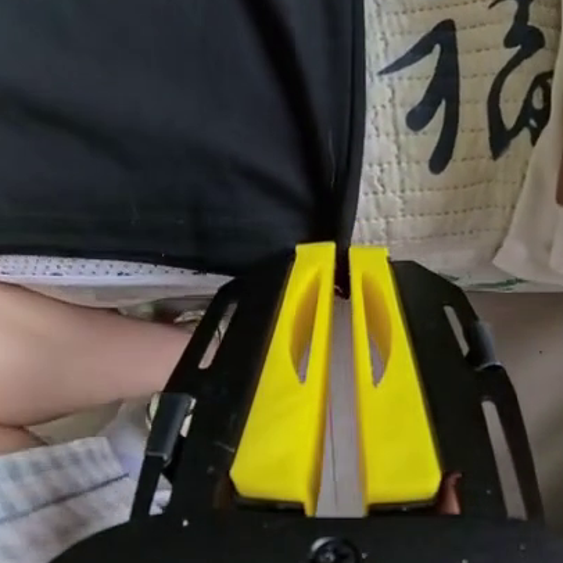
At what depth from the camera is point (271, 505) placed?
0.06 meters

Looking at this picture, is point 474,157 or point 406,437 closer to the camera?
point 406,437

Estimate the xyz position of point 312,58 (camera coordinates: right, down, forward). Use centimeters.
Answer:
(1.3, -11.4, 18.0)

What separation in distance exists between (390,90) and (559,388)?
903mm

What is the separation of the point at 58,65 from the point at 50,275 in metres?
0.14

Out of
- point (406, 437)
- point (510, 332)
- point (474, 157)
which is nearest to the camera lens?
point (406, 437)

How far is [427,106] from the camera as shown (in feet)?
0.59

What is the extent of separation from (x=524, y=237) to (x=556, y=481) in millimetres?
1028

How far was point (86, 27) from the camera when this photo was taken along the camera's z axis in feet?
0.64

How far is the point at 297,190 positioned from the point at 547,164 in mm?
136

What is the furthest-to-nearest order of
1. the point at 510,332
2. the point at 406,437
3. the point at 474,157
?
the point at 510,332 → the point at 474,157 → the point at 406,437

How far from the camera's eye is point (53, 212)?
0.760ft

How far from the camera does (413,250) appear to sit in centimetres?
21.4

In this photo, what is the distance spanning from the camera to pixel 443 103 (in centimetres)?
17.7

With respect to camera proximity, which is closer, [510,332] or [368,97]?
[368,97]

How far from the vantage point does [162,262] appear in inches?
9.26

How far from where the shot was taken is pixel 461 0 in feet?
0.54

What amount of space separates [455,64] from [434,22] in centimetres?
2.9

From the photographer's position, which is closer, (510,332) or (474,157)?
(474,157)

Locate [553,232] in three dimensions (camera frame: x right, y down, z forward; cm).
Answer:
(14.9, -2.6, 17.9)

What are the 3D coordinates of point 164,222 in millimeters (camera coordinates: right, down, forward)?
(-70, -34, 224)

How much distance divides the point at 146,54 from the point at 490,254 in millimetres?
235

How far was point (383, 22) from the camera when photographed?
7.20 inches
